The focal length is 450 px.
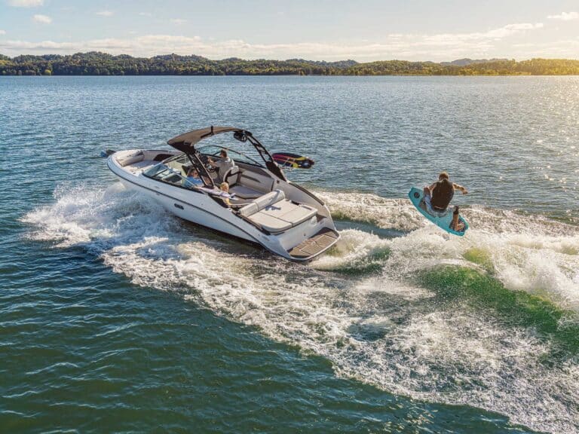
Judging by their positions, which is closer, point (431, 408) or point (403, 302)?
point (431, 408)

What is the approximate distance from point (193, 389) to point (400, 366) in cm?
396

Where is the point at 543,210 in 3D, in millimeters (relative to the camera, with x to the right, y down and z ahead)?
(9808, -248, 17453)

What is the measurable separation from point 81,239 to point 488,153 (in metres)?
23.4

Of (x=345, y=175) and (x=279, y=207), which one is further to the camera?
(x=345, y=175)

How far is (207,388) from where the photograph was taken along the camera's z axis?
8.43 m

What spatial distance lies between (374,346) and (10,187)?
725 inches

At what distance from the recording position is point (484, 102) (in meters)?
62.5

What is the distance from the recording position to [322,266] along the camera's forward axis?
1298cm

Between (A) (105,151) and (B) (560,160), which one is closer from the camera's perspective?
(A) (105,151)

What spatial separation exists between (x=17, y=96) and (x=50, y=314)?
7230 centimetres

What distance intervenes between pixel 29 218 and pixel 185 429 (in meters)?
12.7

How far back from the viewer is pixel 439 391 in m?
8.07

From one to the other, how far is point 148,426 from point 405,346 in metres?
5.11

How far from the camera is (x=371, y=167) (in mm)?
24234

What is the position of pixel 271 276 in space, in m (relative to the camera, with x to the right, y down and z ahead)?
(-0.49, 1.65, 12.41)

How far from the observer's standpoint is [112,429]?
298 inches

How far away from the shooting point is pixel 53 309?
11.1 m

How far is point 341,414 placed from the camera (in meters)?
7.77

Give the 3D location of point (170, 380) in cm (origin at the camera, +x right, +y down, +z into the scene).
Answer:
(-229, 314, 864)

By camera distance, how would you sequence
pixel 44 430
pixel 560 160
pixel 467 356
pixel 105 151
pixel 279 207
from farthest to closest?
pixel 560 160 > pixel 105 151 > pixel 279 207 > pixel 467 356 > pixel 44 430

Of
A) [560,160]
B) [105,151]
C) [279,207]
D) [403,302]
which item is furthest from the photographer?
[560,160]

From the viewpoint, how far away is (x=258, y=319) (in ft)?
34.0
